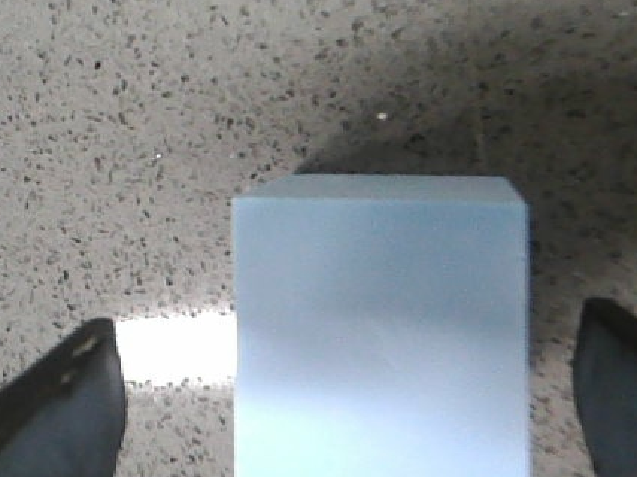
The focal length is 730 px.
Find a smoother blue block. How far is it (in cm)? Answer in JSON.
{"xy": [382, 285], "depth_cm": 14.9}
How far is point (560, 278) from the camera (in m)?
0.202
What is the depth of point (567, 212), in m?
0.201
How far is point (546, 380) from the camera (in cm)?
20.4
